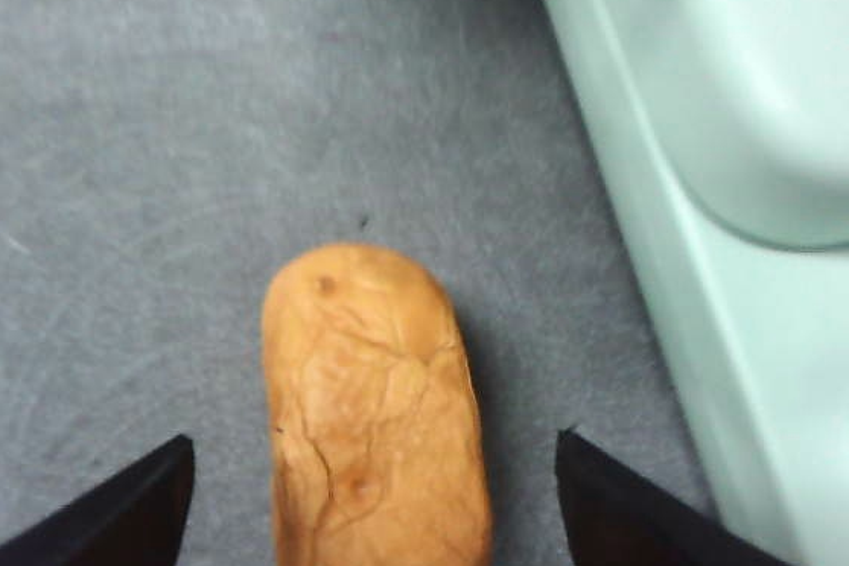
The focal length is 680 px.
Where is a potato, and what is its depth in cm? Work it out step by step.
Location: (375, 445)
Opposite edges: (271, 453), (479, 438)
Size in pixels = sqrt((479 - 271)**2 + (453 - 438)**2) = 209 px
True size ~ 4.5 cm
Depth = focal length * true size / size in pixels = 680 * 4.5 / 209 = 14.6 cm
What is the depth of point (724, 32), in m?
0.14
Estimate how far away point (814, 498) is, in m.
0.14
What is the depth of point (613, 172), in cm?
18.1
